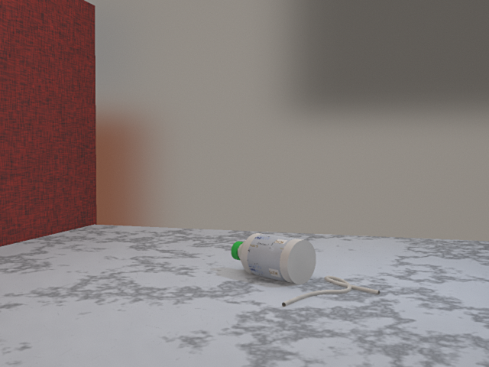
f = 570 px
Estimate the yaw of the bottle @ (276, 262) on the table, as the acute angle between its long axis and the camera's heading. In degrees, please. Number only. 44
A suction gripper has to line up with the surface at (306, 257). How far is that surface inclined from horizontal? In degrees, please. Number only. 90
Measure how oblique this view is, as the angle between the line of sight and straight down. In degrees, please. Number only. 87
